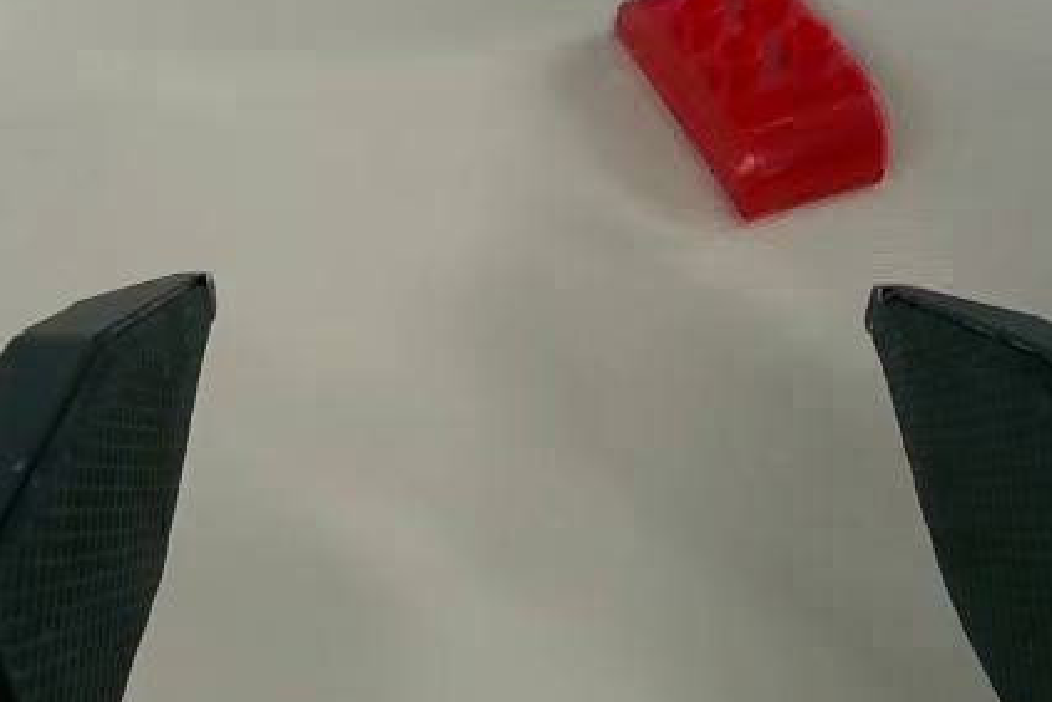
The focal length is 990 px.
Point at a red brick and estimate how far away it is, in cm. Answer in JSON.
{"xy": [752, 88], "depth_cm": 17.6}
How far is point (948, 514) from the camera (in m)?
0.09
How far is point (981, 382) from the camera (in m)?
0.08
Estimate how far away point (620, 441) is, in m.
0.14
